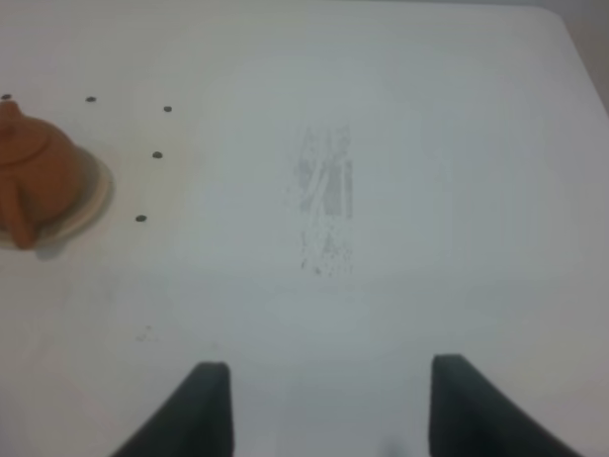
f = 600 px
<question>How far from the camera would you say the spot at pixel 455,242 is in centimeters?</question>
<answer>46.0</answer>
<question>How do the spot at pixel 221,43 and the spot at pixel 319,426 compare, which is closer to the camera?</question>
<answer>spot at pixel 319,426</answer>
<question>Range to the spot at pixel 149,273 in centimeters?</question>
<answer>43.4</answer>
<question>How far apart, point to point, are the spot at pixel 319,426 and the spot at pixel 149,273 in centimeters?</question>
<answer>16.4</answer>
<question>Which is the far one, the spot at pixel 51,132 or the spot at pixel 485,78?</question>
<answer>spot at pixel 485,78</answer>
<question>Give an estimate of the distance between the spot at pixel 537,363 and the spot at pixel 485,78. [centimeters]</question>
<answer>53.9</answer>
